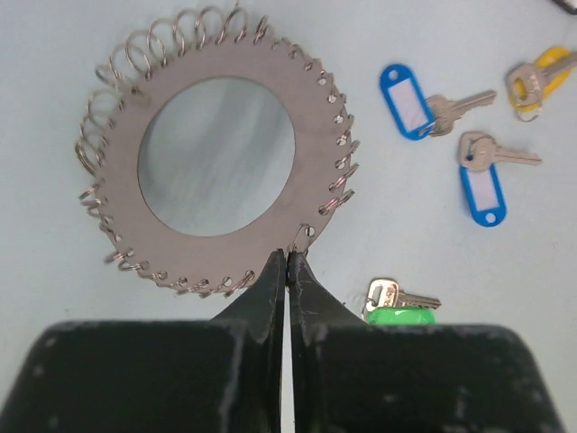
Give the depth of the green tag at 383,316 relative to the camera. (Unit: m) Format: JSON -> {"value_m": 0.234}
Sanity check: how long is the blue tag at 406,99 really? (Unit: m) Format: JSON -> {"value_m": 0.049}
the blue tag at 406,99 how wide
(Unit: m) Format: JSON -> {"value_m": 0.022}
